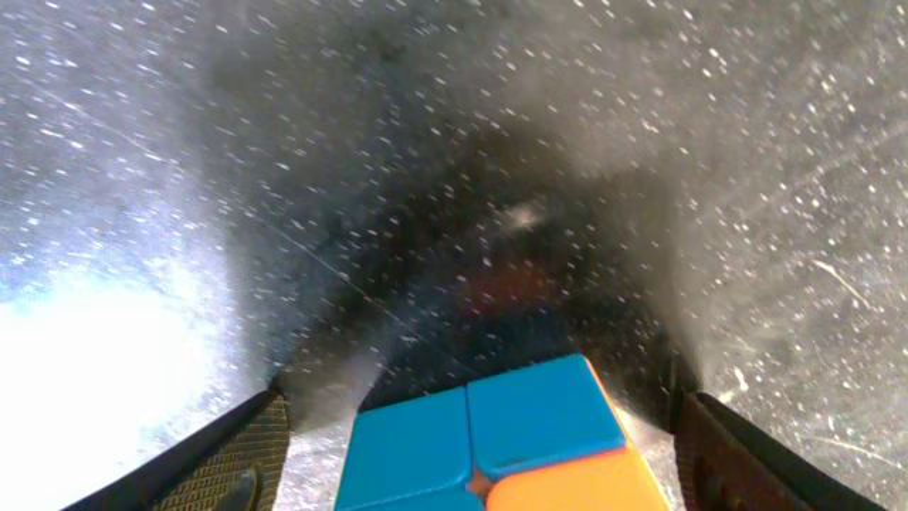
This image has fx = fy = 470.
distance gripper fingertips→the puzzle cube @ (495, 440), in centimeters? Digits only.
1.9
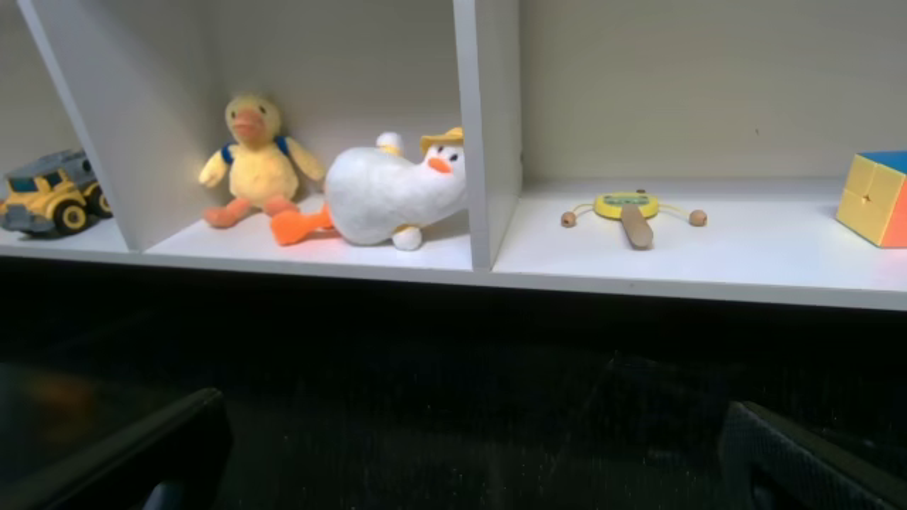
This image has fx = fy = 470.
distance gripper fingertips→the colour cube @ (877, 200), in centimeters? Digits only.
35.7
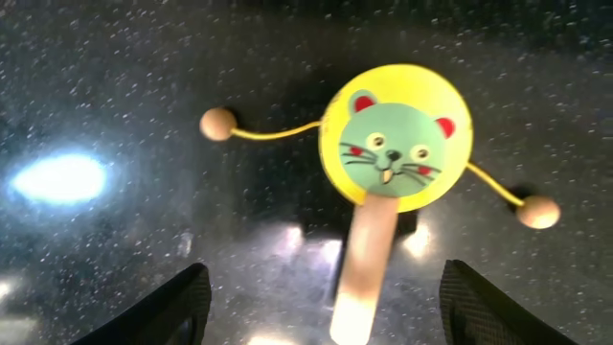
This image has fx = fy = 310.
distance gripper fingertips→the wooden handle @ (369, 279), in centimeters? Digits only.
2.5
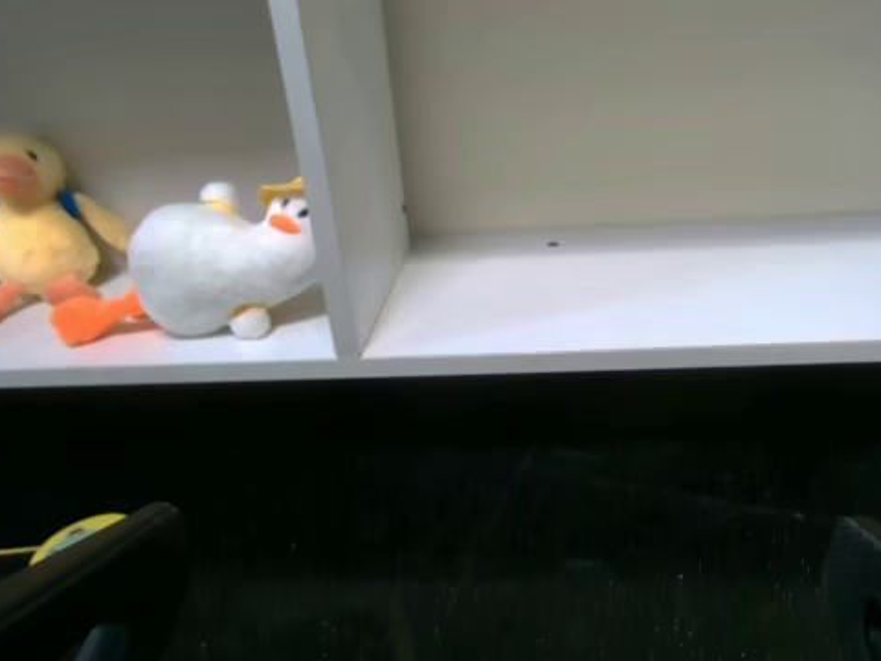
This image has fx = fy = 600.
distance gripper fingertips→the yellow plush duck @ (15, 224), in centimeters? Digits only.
44.9
